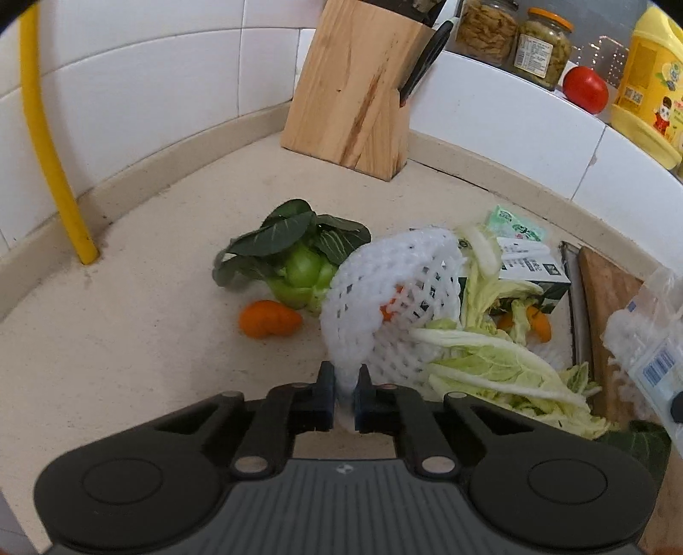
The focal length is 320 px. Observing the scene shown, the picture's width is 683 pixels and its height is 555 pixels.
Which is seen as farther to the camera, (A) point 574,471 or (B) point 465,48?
(B) point 465,48

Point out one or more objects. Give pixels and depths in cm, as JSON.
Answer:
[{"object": "counter", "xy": [128, 342], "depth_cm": 17.4}]

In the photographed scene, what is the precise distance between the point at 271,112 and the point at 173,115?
166 mm

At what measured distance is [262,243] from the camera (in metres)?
0.167

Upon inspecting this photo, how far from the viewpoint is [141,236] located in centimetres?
24.3

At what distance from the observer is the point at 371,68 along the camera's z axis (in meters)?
0.271

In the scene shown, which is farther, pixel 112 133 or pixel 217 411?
pixel 112 133

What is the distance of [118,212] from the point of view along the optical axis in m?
0.253

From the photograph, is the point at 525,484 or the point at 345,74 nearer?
the point at 525,484

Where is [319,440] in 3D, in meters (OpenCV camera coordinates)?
(-0.013, 0.077, 0.155)

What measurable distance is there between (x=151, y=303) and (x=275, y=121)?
0.343 m

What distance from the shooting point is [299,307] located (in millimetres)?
204

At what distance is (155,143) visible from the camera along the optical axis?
0.270 metres

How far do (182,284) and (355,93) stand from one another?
0.868 ft

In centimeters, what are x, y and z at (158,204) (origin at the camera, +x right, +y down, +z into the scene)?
(-19.0, -9.2, 27.7)

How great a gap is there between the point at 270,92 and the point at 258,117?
0.053 meters

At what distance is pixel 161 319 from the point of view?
19.1 cm

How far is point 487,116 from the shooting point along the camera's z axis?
34.0 cm
